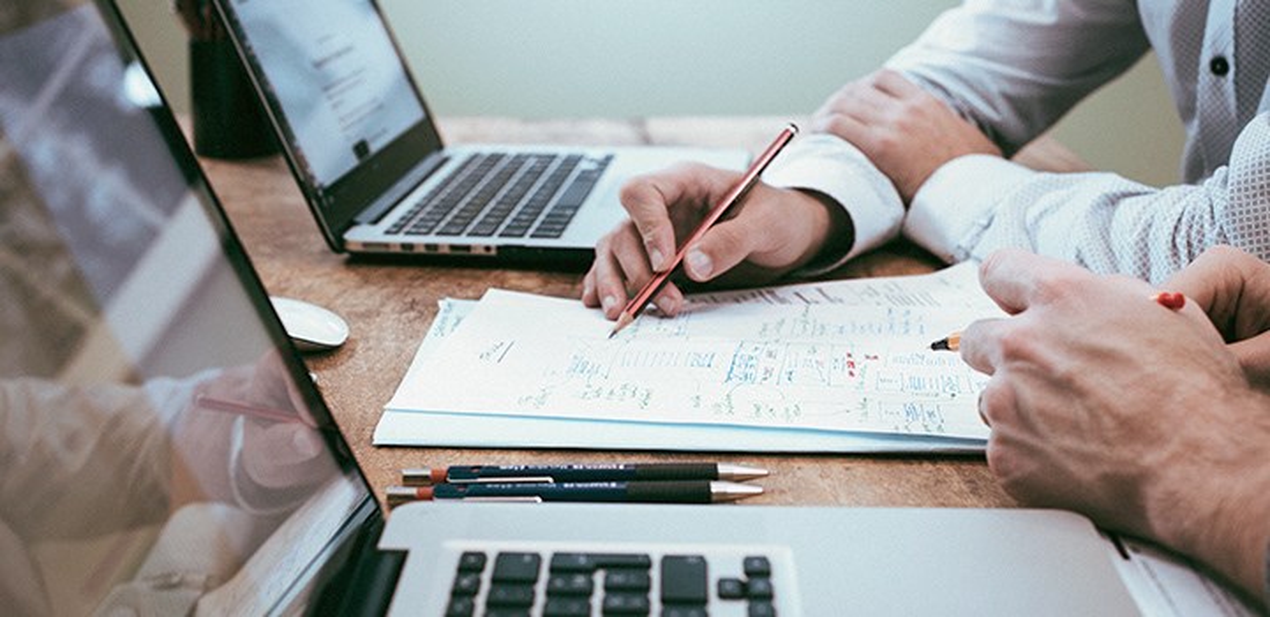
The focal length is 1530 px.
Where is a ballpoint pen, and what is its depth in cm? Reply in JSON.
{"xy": [582, 490], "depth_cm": 61.6}
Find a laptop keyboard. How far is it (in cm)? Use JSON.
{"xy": [505, 196], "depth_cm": 94.8}
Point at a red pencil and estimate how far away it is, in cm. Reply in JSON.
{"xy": [704, 228], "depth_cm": 80.2}
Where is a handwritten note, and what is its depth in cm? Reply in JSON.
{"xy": [722, 362], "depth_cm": 72.1}
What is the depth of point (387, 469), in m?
0.653
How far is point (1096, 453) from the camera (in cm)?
60.3
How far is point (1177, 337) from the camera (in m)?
0.616
